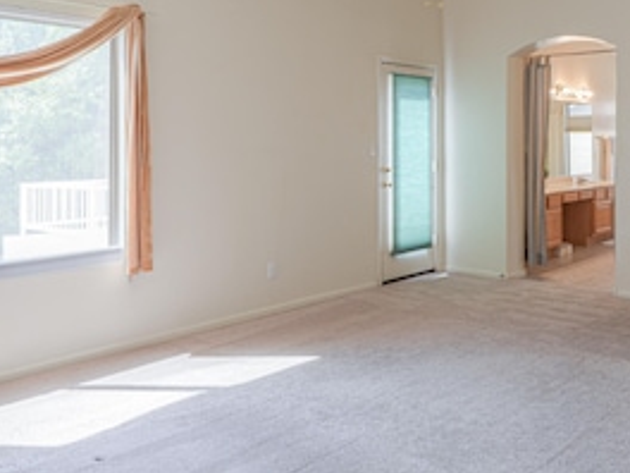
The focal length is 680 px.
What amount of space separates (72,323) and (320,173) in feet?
7.81

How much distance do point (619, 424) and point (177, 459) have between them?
2063 millimetres

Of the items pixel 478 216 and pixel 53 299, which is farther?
pixel 478 216

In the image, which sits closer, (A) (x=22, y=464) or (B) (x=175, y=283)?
(A) (x=22, y=464)

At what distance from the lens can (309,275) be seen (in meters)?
5.91

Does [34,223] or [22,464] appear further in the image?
[34,223]

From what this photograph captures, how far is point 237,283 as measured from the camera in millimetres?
5370

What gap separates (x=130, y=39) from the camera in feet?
14.7

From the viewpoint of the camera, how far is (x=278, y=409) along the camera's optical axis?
3658mm

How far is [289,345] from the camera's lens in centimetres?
478

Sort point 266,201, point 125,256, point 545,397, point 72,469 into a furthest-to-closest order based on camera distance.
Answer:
point 266,201, point 125,256, point 545,397, point 72,469

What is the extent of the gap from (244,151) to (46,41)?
1662 millimetres

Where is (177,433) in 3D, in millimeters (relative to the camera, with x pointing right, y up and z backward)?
(-641, -905, -3405)

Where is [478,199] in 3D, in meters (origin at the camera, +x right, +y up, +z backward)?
(1.65, 0.39, -6.81)

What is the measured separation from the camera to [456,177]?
6948mm

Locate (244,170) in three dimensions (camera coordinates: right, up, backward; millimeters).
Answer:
(-542, 529, -5306)

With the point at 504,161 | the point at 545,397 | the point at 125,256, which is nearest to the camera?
the point at 545,397

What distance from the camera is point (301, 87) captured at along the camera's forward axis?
222 inches

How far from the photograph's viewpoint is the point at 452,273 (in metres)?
7.04

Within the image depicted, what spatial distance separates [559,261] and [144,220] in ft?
16.3

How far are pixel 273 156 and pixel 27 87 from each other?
1.96m

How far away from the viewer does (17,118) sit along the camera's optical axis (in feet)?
13.6

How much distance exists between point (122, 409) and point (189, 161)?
1.89m
